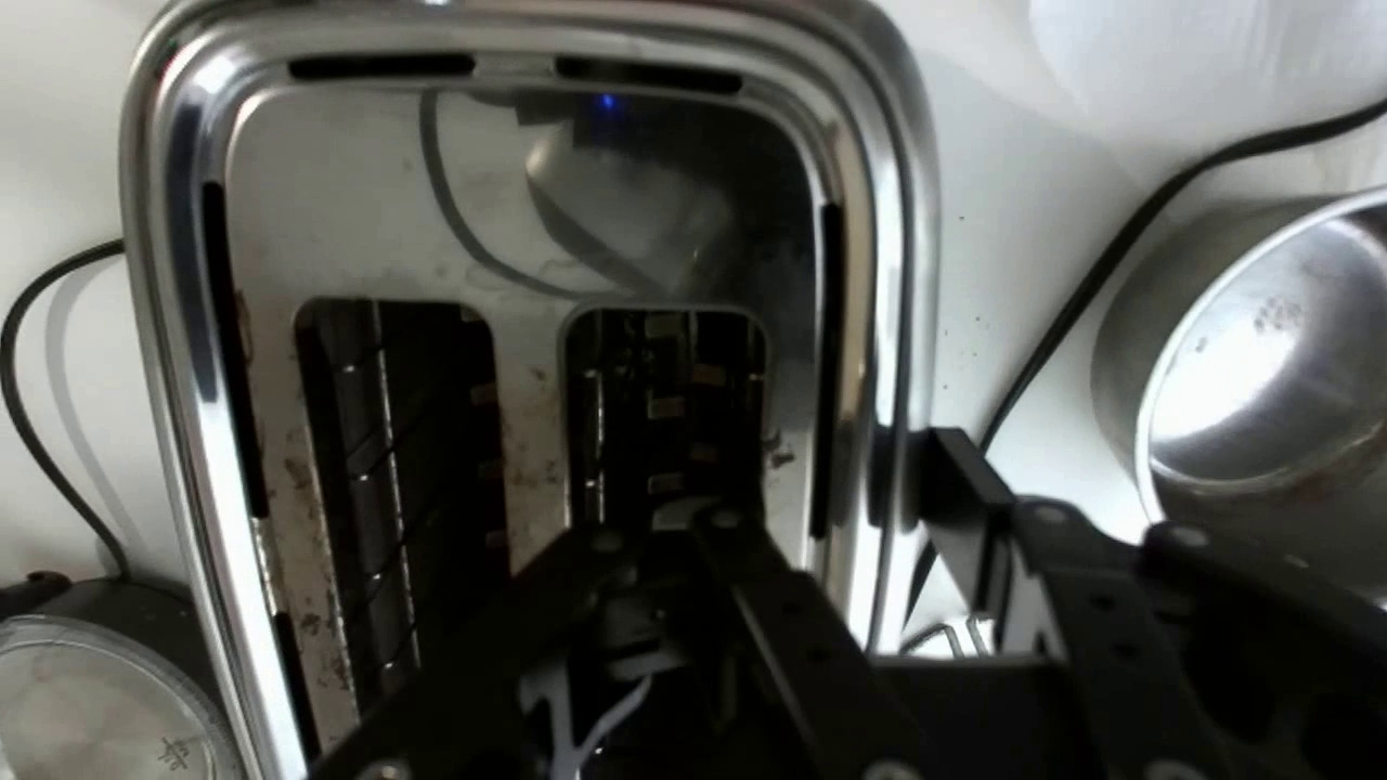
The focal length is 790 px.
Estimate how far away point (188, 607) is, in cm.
39.8
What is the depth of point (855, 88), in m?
0.125
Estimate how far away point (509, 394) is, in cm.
14.4
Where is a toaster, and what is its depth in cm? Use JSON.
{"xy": [532, 229], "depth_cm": 13.3}
